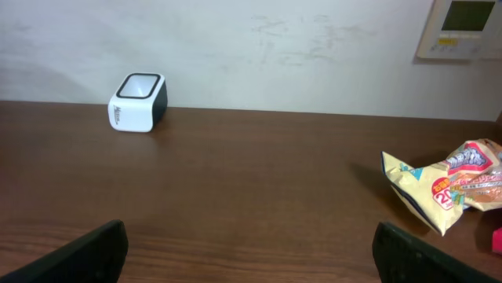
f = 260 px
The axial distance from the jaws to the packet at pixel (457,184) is 198 mm.
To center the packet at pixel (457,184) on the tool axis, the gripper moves 263 mm right and 112 mm down.
